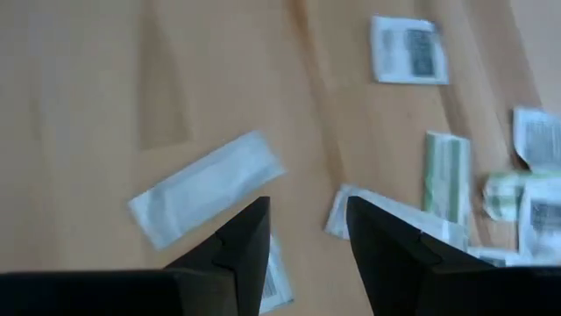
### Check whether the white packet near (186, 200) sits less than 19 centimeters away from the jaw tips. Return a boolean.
True

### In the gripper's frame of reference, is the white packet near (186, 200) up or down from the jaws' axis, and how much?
Down: 2.7 centimeters

